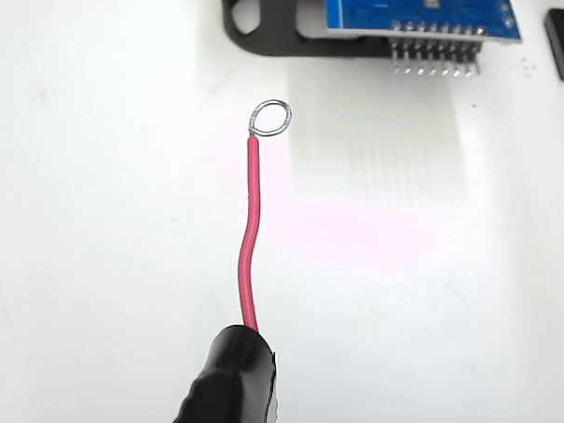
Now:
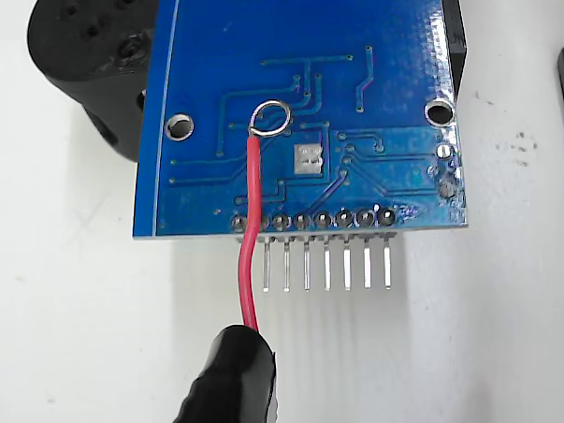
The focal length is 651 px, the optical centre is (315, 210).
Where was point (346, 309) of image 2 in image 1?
[421, 145]
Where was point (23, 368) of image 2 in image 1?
[150, 189]
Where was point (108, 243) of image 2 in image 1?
[236, 101]
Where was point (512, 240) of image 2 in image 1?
[525, 115]
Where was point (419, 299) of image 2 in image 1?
[469, 142]
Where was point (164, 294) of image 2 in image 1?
[283, 133]
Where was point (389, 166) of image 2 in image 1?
[476, 10]
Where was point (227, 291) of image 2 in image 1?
[334, 132]
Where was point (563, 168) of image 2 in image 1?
[552, 81]
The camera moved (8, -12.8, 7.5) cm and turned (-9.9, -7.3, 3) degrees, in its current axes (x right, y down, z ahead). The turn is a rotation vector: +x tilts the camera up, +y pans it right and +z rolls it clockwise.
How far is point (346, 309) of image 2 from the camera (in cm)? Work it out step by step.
Match in image 1: (421, 145)
Lens distortion: small
Without the rotation = (421, 145) rotated by (9.9, 7.3, -3) degrees = (507, 16)
Shift in y = 16 − 309 = -293 px
Pixels from centre = 16 − 210 = -194 px
Depth = (focal length × move down − pixels from centre × move ahead) / shift = (651 × (-12.8) − (-194) × 7.5) / (-293) = (-8332.8 − (-1455)) / (-293) = -6877.8 / (-293) = 23.5 cm
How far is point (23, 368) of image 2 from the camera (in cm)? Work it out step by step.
Match in image 1: (150, 189)
Lens distortion: too large to triangulate
Depth ≈ 23.8 cm
